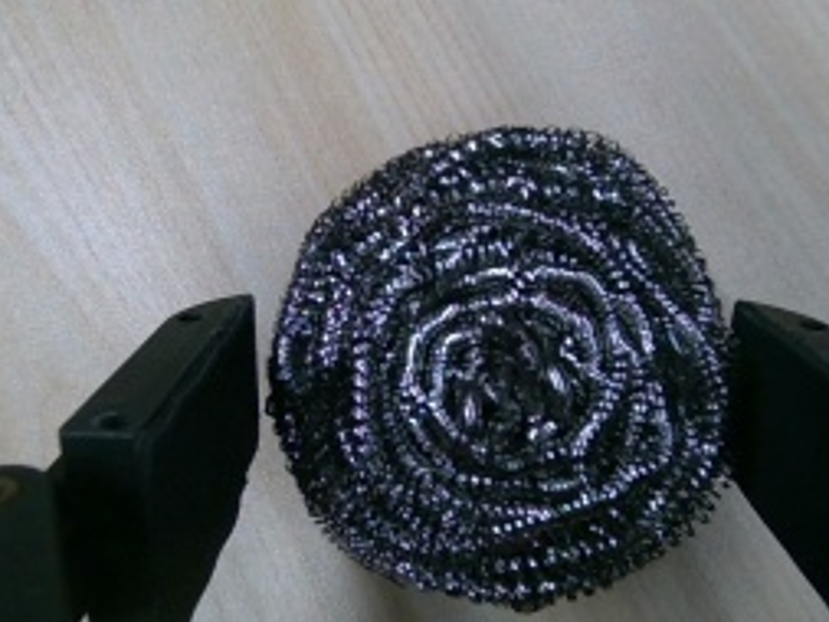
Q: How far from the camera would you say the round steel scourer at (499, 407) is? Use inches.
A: 3.1 inches.
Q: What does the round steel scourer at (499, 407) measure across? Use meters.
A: 0.054 meters.
